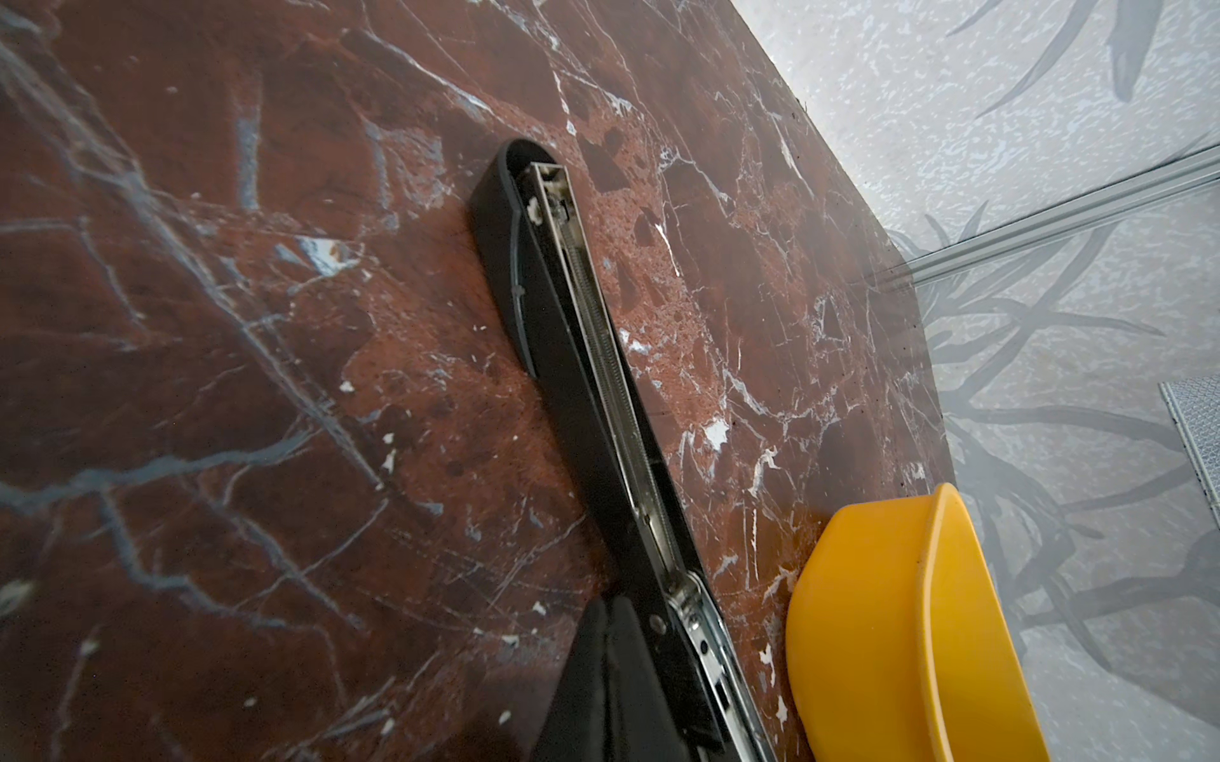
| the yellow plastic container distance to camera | 16.9 centimeters |
